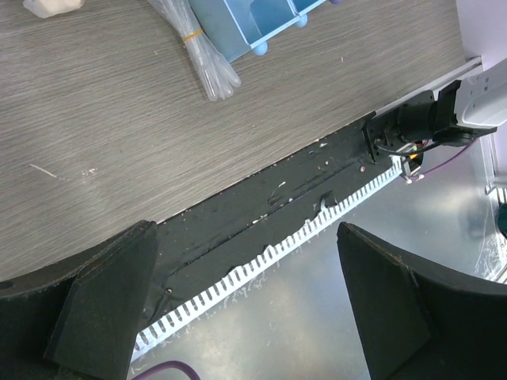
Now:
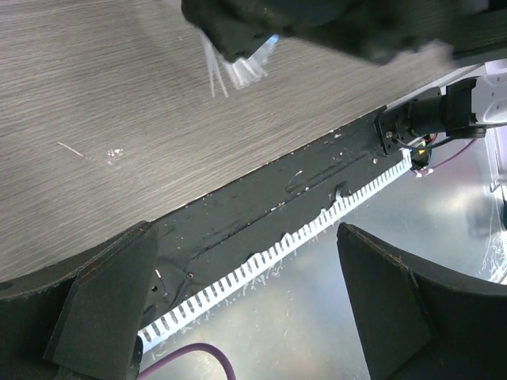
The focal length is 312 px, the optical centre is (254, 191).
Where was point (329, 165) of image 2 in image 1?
[314, 174]
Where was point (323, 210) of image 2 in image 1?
[307, 221]
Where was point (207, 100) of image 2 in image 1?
[186, 115]
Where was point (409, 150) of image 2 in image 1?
[398, 156]
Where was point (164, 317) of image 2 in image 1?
[143, 332]
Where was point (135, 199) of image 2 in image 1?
[111, 218]
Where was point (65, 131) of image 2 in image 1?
[37, 153]
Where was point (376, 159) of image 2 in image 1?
[364, 167]
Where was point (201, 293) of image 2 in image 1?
[181, 307]
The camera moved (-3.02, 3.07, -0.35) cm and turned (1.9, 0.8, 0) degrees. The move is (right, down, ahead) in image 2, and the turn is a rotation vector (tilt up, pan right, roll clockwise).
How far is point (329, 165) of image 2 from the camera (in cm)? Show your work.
Match in image 1: (314, 174)
Lens distortion: small
Corrected for the turn = (314, 174) rotated by (-1.9, -0.8, 0) degrees = (309, 184)
Shift in x = 309 − 329 = -20 px
Pixels from centre = 309 − 254 = 55 px
Depth = (focal length × move right − pixels from centre × move ahead) ÷ shift = (312 × (-3.02) − 55 × (-0.35)) ÷ (-20) = (-942.24 − (-19.25)) ÷ (-20) = -922.99 ÷ (-20) = 46.1 cm
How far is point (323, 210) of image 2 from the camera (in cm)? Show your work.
Match in image 1: (307, 221)
Lens distortion: small
Corrected for the turn = (307, 221) rotated by (-1.9, -0.8, 0) degrees = (303, 231)
Shift in y = 231 − 210 = 21 px
Pixels from centre = 231 − 191 = 40 px
Depth = (focal length × move down − pixels from centre × move ahead) ÷ shift = (312 × 3.07 − 40 × (-0.35)) ÷ 21 = (957.84 − (-14)) ÷ 21 = 971.84 ÷ 21 = 46.3 cm
